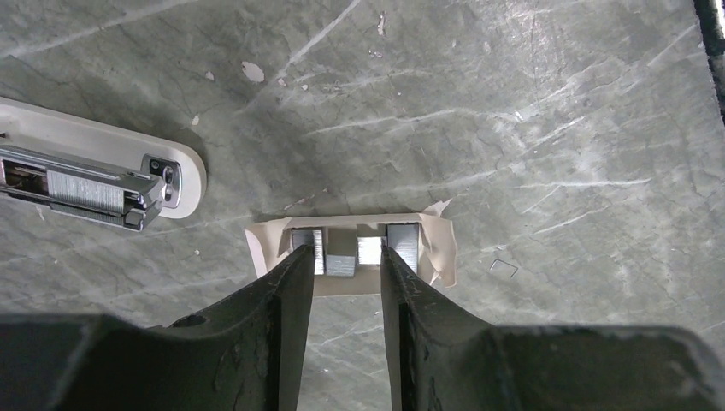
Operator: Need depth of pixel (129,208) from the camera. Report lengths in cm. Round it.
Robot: 12 centimeters, roughly.
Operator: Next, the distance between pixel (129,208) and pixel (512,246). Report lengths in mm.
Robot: My estimate is 151 millimeters.
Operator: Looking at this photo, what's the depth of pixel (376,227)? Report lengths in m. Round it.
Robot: I'd estimate 0.15 meters.
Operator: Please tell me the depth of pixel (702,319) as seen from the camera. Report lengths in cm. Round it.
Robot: I'd say 19 centimeters.
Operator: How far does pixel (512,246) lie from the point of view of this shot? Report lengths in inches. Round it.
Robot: Close to 6 inches.
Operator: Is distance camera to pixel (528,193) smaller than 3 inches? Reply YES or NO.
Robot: NO
